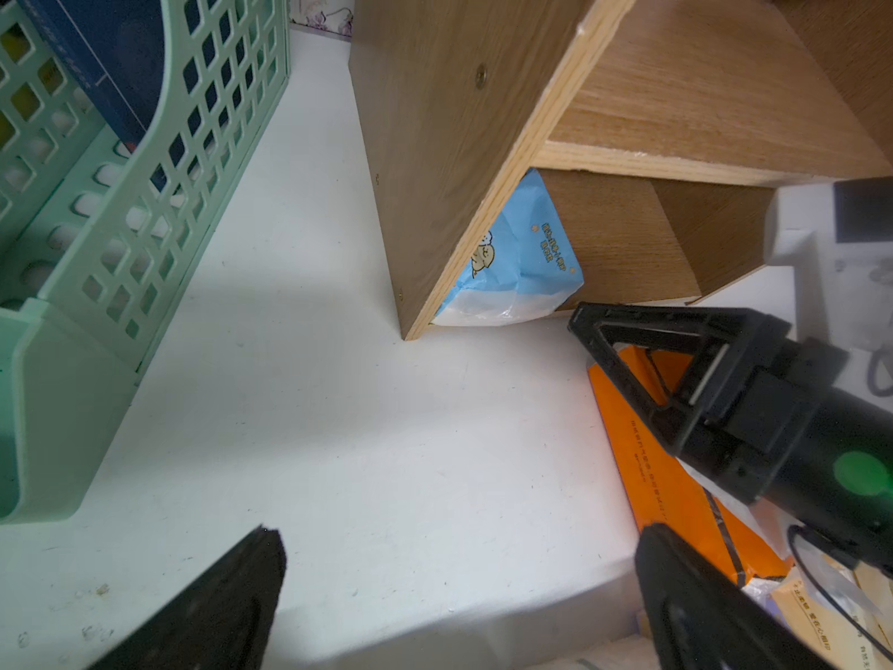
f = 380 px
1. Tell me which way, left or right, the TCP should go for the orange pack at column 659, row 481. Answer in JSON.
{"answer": "right"}
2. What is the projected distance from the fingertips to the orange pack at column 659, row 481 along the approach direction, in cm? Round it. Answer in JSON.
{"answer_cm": 13}
